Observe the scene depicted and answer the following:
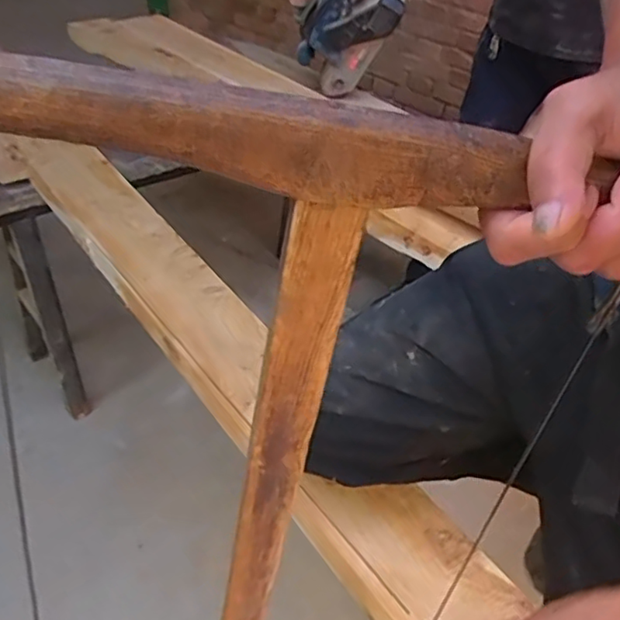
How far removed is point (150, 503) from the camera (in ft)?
4.31

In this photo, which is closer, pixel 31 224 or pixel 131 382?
pixel 31 224

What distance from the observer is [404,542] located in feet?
1.99

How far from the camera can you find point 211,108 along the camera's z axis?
8.94 inches

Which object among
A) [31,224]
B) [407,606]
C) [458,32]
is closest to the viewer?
[407,606]

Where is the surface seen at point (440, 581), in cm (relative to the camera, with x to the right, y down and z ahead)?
(12.6, 26.2, 57.5)

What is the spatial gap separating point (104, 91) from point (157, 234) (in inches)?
31.86

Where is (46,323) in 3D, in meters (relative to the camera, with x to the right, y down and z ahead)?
(-0.581, 0.028, 1.347)

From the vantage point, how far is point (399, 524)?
625 mm

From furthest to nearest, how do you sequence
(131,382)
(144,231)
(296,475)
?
(131,382), (144,231), (296,475)

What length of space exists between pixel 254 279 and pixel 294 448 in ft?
6.11

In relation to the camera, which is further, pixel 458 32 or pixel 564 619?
pixel 458 32

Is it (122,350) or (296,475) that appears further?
(122,350)

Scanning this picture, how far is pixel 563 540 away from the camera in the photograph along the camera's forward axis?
53.5cm

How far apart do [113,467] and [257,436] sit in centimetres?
116.7

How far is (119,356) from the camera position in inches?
64.21

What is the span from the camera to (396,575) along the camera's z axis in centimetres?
58.0

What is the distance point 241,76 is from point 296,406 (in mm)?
1482

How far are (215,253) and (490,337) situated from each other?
5.357 ft

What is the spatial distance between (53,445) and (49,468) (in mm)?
66

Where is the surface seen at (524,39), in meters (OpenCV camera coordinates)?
(0.482, -0.608, 1.311)

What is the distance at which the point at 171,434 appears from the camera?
146.0cm

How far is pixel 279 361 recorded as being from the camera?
29.9 cm
